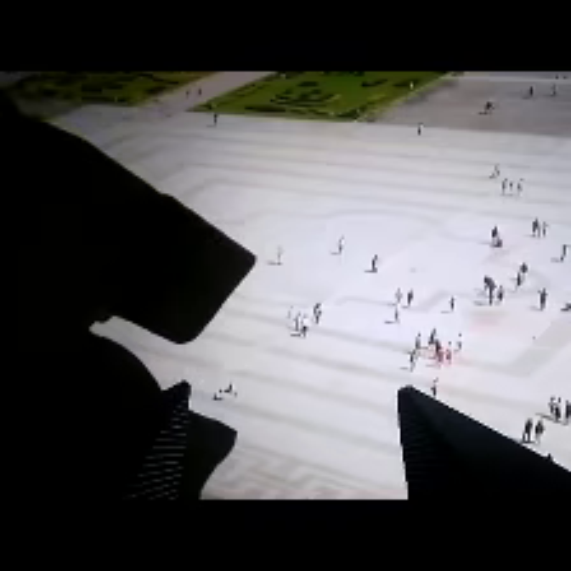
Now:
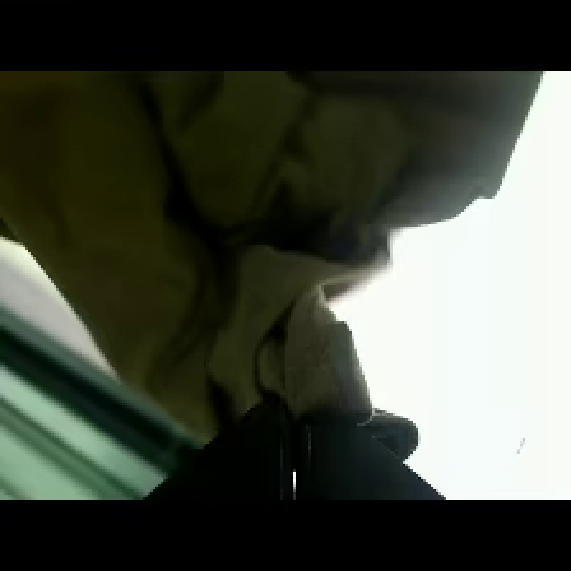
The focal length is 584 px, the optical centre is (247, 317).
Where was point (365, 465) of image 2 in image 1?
on the gripper
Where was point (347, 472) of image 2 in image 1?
on the gripper
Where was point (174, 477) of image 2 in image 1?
on the gripper
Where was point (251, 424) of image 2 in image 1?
on the gripper
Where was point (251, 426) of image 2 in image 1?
on the gripper
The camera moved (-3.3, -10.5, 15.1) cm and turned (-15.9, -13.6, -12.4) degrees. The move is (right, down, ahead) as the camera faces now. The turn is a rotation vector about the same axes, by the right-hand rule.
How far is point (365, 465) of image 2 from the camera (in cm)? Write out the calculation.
In image 1: it moves with the camera, so can't triangulate
Estimated depth ≈ 11.2 cm
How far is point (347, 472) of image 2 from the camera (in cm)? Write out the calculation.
In image 1: it moves with the camera, so can't triangulate
Estimated depth ≈ 10.9 cm
